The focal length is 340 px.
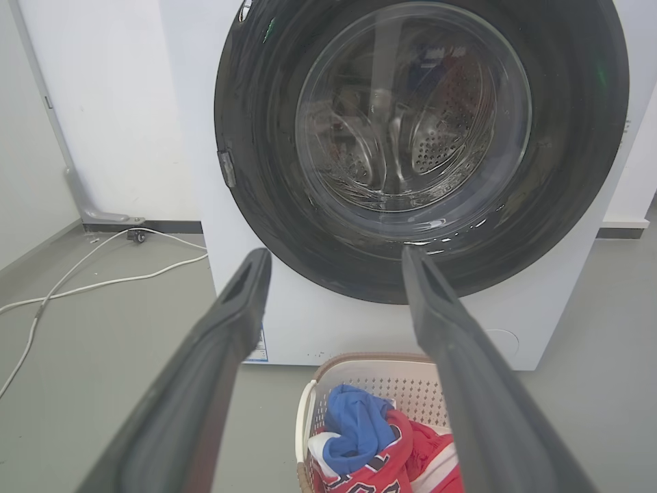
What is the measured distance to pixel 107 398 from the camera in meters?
0.675

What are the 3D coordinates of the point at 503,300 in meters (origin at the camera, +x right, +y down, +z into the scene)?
(0.300, 0.094, 0.566)

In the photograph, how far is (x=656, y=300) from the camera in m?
0.856

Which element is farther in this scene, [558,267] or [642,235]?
[642,235]

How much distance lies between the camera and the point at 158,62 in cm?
94.1

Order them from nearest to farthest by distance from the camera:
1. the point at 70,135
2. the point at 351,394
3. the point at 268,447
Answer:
1. the point at 351,394
2. the point at 268,447
3. the point at 70,135

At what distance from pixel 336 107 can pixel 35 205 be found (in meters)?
1.059

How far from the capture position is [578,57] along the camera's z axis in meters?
0.340

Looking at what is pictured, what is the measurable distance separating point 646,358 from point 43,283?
5.218 feet

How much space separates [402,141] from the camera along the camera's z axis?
48.6 centimetres

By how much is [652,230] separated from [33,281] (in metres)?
2.110

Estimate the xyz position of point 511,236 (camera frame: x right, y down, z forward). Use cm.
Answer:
(25.7, -1.4, 45.9)

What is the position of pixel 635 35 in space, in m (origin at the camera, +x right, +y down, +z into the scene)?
(0.358, -0.247, 0.352)

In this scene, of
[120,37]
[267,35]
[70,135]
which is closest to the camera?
[267,35]

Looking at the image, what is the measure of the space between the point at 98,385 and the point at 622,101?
0.983m

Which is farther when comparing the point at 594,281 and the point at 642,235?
the point at 642,235

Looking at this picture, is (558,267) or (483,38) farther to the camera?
(558,267)

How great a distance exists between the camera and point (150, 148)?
108.4 cm

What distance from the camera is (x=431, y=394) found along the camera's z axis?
566mm

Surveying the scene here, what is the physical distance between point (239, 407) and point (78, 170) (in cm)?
101.5

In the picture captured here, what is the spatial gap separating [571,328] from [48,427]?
1.133 meters

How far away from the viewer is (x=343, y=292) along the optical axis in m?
0.527

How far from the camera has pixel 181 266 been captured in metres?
1.062
